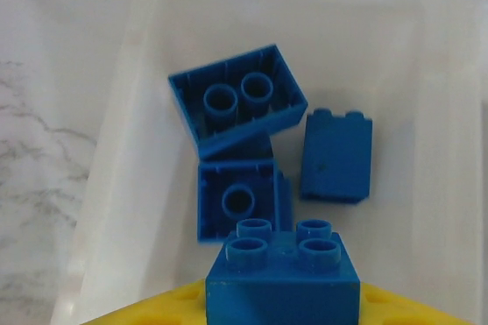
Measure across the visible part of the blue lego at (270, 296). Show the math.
True size ≈ 3.2 cm
Opposite edges: (206, 296), (359, 296)
Apparent size = 359 - 206 = 153 px
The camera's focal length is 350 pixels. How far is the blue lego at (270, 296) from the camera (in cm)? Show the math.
Distance = focal length * true size / apparent size = 350 * 3.2 / 153 = 7.3 cm
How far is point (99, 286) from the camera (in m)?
0.116
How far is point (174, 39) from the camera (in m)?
0.144
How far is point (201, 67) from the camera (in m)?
0.134
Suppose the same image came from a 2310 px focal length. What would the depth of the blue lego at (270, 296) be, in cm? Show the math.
Distance = focal length * true size / apparent size = 2310 * 3.2 / 153 = 48.3 cm
